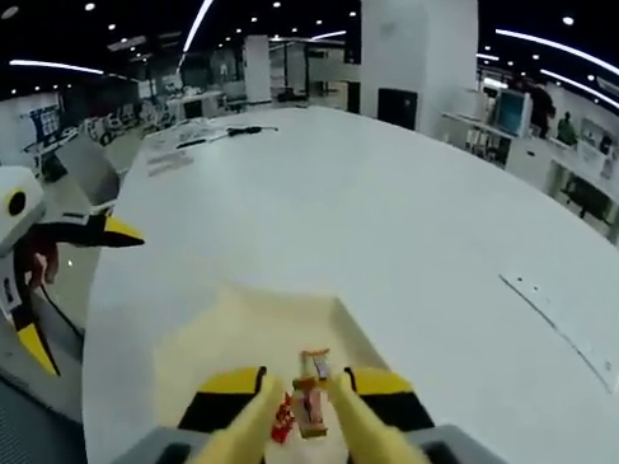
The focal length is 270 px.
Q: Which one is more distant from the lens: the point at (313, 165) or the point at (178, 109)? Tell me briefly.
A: The point at (178, 109) lies farther out.
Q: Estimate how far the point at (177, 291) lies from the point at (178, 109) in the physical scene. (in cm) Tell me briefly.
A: I'd say 531.8 cm.
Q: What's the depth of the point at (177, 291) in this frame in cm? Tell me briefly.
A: Close to 31.4 cm.
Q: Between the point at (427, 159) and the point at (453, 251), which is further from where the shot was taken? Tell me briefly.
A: The point at (427, 159) lies farther out.
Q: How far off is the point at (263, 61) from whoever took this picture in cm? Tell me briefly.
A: Approximately 551.2 cm.
